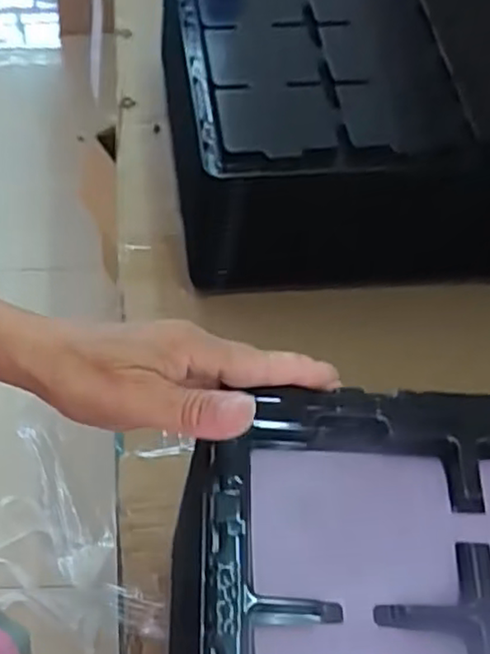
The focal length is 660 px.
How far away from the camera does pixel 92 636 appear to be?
1123 millimetres

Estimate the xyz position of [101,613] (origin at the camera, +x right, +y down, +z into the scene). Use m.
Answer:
(-0.272, 0.549, 1.159)

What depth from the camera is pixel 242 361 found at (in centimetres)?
30.4

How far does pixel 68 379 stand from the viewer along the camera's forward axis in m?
0.28

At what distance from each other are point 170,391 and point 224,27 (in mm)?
523

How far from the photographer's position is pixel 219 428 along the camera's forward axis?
278 millimetres

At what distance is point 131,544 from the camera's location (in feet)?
1.74

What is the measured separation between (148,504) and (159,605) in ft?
0.31

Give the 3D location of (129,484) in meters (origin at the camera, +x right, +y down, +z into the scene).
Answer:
(-0.101, 0.139, 0.559)

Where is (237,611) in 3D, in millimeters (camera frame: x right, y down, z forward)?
(-2, 119, 260)

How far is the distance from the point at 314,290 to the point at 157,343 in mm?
447

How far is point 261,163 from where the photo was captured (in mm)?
591

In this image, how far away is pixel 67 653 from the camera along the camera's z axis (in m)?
1.09

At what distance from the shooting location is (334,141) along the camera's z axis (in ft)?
2.07

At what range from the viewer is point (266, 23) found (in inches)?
27.94

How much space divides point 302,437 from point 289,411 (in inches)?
0.57

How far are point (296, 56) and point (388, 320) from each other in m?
0.26
